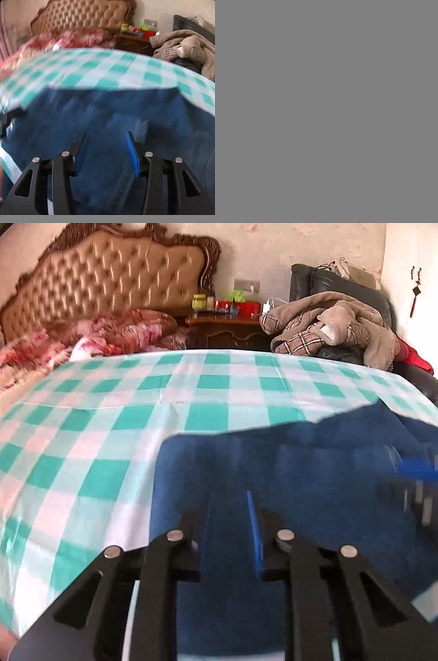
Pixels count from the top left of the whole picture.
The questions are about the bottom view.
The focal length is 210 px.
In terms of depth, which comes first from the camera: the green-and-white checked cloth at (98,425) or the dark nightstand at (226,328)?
The green-and-white checked cloth

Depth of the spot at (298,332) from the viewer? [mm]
742mm

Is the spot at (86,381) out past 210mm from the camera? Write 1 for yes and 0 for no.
1

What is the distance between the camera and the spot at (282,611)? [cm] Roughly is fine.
10cm

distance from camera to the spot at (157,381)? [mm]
374mm

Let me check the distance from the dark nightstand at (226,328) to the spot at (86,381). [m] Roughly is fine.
0.79m

